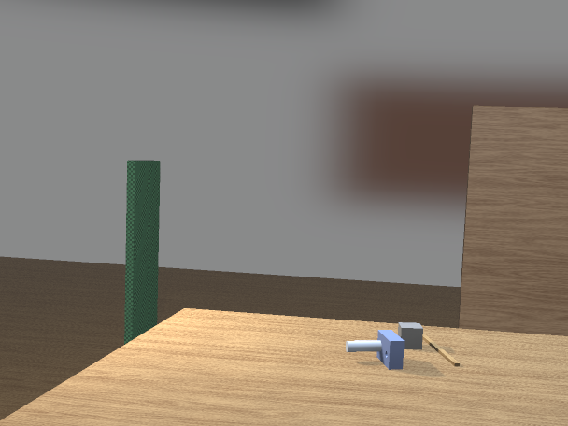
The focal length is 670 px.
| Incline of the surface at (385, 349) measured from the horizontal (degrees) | 87 deg |
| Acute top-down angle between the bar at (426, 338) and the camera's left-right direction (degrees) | 84 deg |
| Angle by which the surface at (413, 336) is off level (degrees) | 90 deg |
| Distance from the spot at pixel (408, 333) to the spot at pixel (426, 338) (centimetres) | 6.9cm |
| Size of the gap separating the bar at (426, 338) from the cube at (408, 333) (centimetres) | 1.7cm |
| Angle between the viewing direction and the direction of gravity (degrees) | 85 deg |
